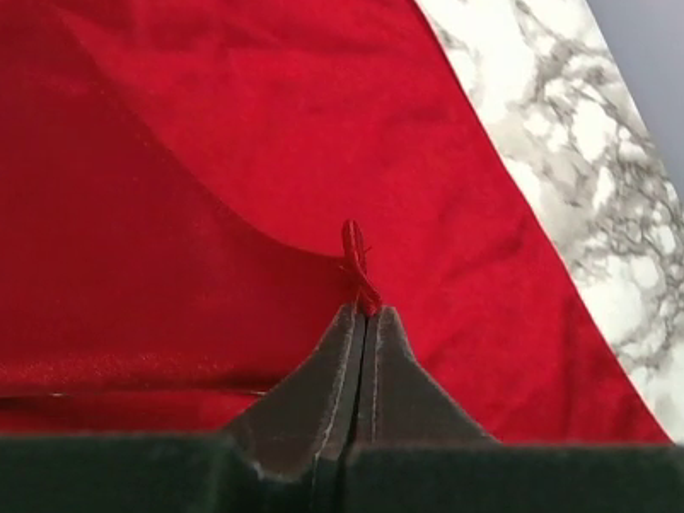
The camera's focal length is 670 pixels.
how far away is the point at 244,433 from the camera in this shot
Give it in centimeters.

8.1 centimeters

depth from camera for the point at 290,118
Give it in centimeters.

30.2 centimeters

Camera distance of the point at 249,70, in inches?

11.6 inches

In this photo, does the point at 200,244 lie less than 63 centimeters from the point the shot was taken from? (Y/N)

Y

